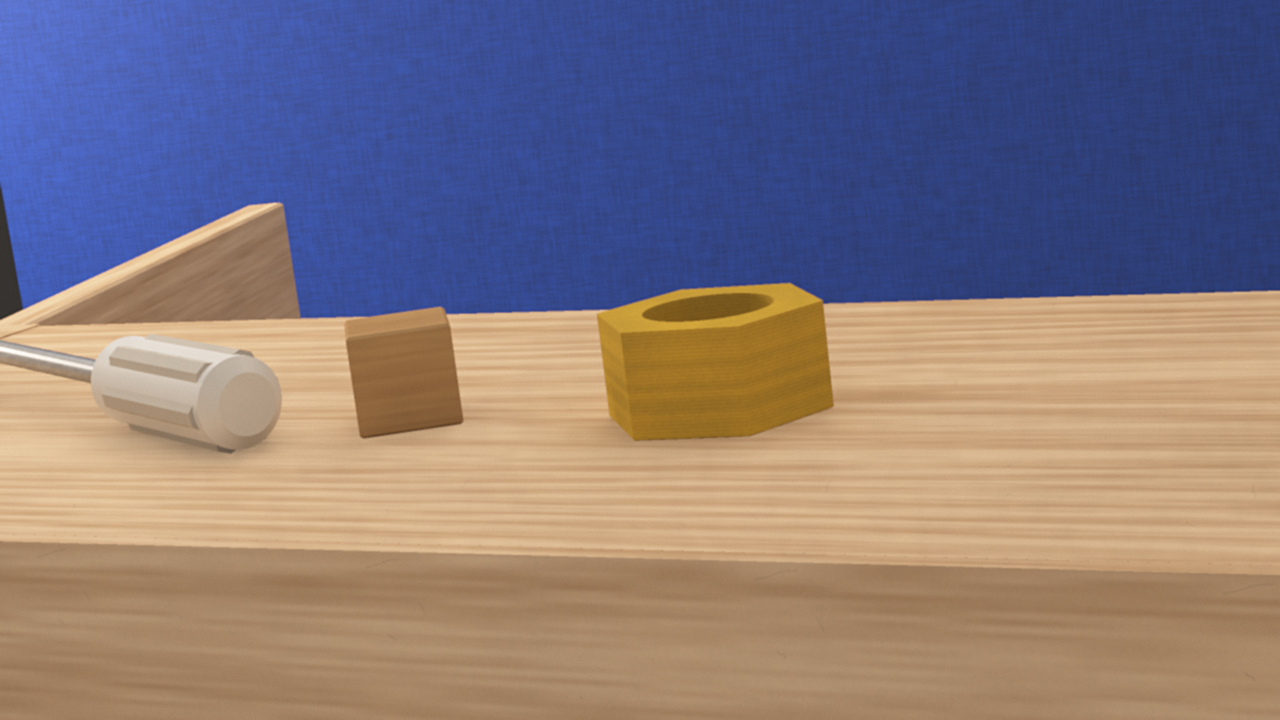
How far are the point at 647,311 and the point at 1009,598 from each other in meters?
0.130

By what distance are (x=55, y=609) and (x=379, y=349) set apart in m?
0.081

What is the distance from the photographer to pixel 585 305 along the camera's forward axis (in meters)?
1.174

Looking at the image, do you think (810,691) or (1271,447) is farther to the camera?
(1271,447)

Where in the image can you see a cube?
[403,372]

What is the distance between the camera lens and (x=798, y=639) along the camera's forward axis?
332 millimetres

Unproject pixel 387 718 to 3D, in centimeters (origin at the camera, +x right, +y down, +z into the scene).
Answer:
(-4.1, 5.9, 36.9)

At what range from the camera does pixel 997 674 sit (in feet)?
1.048

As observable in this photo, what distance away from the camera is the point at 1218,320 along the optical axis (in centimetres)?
45.3

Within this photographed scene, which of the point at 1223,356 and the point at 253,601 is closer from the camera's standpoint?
the point at 253,601

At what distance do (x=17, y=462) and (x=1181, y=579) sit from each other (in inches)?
9.90

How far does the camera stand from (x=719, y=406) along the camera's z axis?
406 mm

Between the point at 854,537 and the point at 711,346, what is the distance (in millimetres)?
74

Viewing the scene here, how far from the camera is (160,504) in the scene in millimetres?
409

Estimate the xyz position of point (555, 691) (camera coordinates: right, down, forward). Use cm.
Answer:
(-1.3, 5.2, 35.3)

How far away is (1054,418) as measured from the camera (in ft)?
1.288

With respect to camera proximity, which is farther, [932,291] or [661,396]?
[932,291]

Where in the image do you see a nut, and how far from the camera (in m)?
(715, 362), 0.404 m

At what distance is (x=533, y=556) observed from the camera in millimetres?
349
